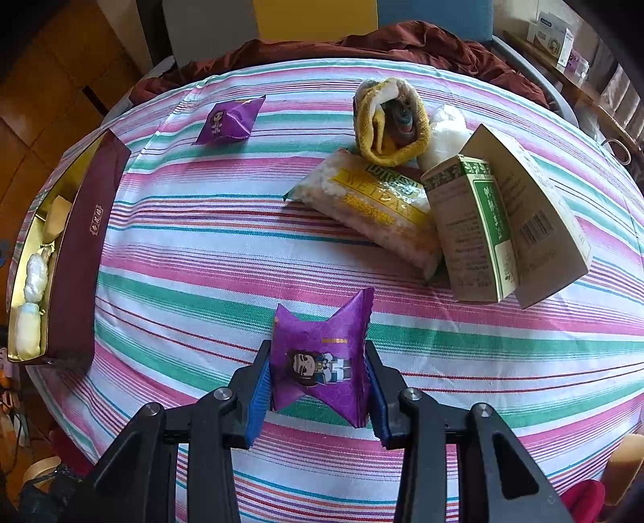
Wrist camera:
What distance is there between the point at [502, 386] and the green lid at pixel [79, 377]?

Green lid not found.

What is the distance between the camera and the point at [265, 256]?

About 0.151 metres.

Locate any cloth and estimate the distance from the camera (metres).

[193, 250], 0.160 metres

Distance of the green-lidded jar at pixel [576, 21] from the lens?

No green-lidded jar in this image.

